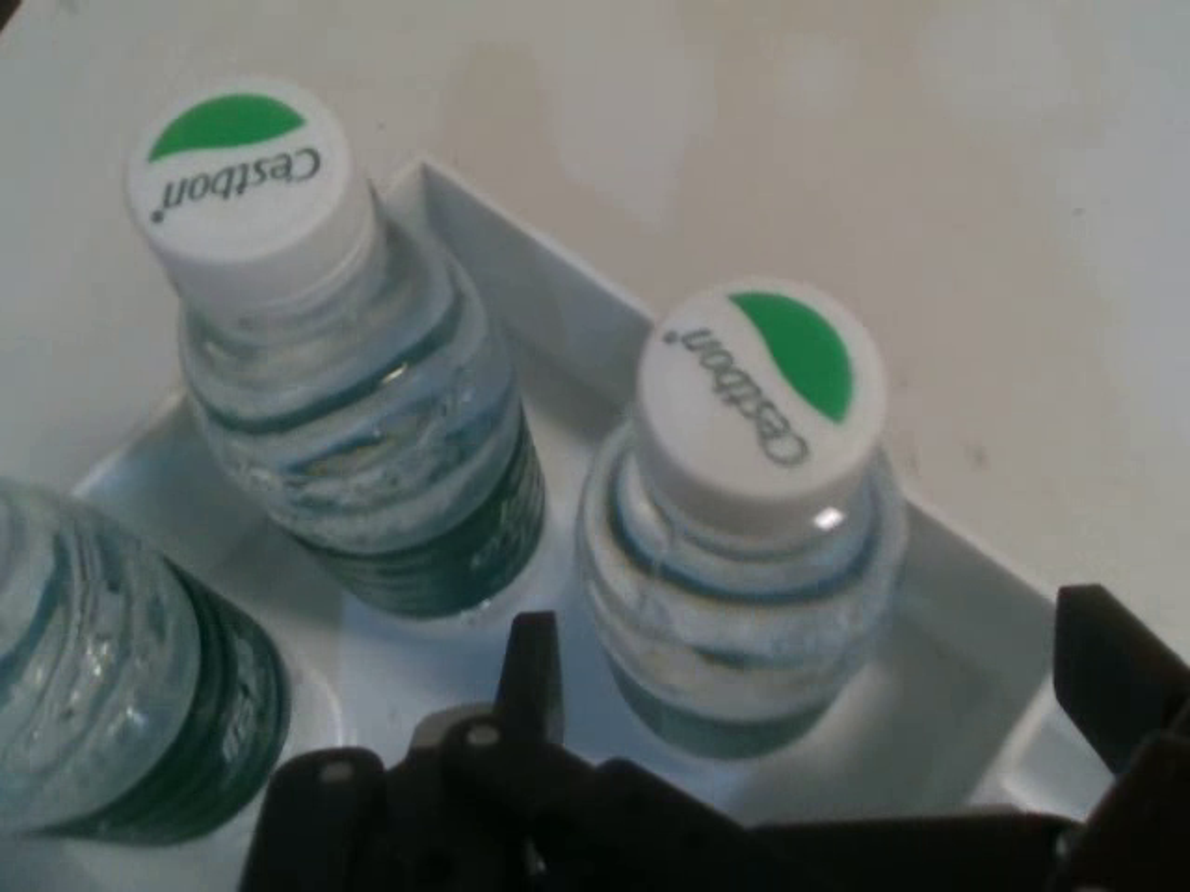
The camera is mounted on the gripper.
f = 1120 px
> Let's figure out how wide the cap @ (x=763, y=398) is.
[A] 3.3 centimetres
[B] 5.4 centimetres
[A]
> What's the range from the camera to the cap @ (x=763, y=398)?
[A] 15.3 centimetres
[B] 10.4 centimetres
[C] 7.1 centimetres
[A]
